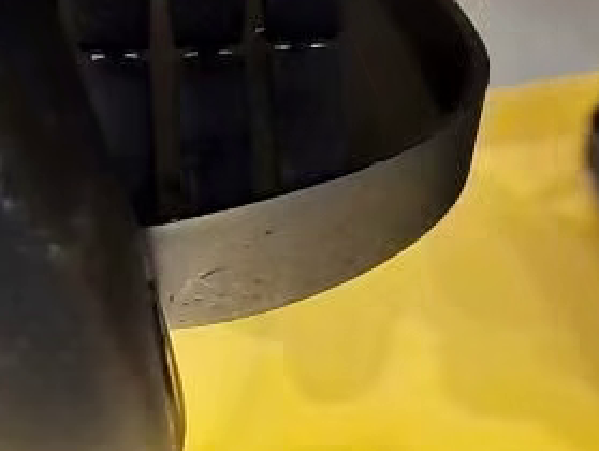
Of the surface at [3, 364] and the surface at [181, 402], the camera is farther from the surface at [181, 402].
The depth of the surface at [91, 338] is 0.063m.
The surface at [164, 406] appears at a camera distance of 0.077m.
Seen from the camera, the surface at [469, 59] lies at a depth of 0.112m.
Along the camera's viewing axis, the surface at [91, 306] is 0.062m out.
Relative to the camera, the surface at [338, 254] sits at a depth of 0.090m.
